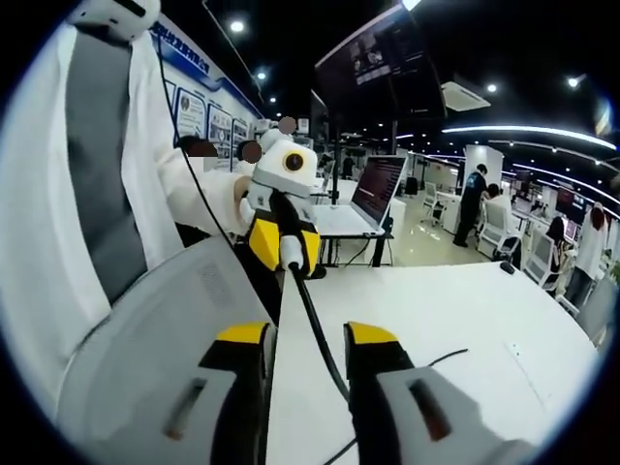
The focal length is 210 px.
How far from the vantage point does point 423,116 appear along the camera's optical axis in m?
0.42

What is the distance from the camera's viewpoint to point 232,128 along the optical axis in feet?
9.58

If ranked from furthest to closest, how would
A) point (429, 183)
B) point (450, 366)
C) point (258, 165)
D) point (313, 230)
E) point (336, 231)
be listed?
point (429, 183) → point (336, 231) → point (450, 366) → point (258, 165) → point (313, 230)

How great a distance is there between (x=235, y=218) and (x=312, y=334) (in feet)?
0.93

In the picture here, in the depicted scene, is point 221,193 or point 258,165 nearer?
point 258,165

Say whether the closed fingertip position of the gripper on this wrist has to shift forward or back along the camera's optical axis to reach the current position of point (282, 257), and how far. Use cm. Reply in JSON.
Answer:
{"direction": "forward", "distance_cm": 4.2}

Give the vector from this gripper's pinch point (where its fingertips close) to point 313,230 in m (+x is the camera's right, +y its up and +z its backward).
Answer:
(-0.001, 0.066, -0.087)

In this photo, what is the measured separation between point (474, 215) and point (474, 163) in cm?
307.2

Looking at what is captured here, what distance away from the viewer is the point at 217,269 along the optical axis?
0.987 feet

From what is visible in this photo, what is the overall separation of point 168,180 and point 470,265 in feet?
3.56

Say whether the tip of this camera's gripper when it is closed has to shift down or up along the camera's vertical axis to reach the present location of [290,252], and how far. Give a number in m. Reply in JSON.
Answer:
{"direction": "up", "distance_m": 0.046}

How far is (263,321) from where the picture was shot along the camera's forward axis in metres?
0.38

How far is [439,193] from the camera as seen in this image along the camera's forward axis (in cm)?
387.8

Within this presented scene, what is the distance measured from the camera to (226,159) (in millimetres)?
2899

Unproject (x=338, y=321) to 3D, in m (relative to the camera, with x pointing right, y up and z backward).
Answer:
(0.066, -0.204, -0.443)

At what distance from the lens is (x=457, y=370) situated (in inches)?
10.48

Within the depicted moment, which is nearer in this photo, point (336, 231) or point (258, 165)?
point (258, 165)

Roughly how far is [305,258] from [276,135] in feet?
0.56

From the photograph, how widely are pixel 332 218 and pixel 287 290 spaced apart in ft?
1.00

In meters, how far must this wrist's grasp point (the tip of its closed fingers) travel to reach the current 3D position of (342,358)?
0.29

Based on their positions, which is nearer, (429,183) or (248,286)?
(248,286)

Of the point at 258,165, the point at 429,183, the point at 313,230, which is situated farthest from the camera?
the point at 429,183

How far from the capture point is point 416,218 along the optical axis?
4403mm

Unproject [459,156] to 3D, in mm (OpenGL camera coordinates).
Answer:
(4358, 2258, -4447)

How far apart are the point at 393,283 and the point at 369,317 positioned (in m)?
0.20

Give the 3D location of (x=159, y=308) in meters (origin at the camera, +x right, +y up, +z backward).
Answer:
(-0.174, -0.086, -0.176)

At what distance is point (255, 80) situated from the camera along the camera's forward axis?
2.98m
